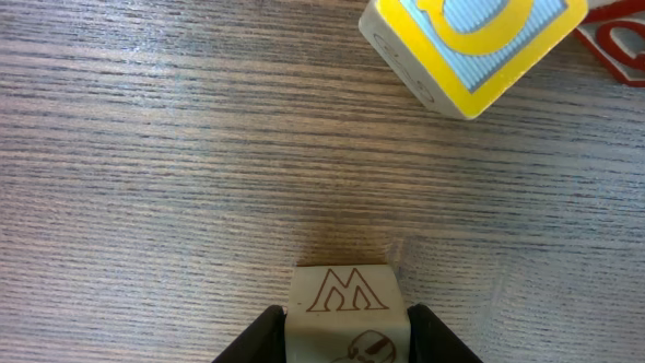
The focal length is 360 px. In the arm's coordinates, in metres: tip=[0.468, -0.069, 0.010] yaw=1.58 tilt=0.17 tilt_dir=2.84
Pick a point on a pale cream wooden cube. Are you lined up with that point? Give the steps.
Pale cream wooden cube: pixel (348, 324)
Going straight down, the gripper lands at: (347, 323)
Gap right in the picture ≈ -0.001 m
Gap up in the picture ≈ 0.007 m
Picture right, in the arm's axes = (cos(yaw), sin(yaw)) = (cos(1.58), sin(1.58)) = (-0.009, 1.000)
Picture up, in the arm's axes = (-sin(yaw), cos(yaw)) = (-1.000, -0.009)
Move = gap right · picture right + gap up · picture up = -0.001 · (-0.009, 1.000) + 0.007 · (-1.000, -0.009) = (-0.007, -0.001) m
New position = tip + move = (0.468, -0.069) + (-0.007, -0.001) = (0.461, -0.070) m
Distance to move = √((-0.007)² + (-0.001)²) = 0.007 m
Lined up (within 0.02 m)? 0.007 < 0.02, so yes
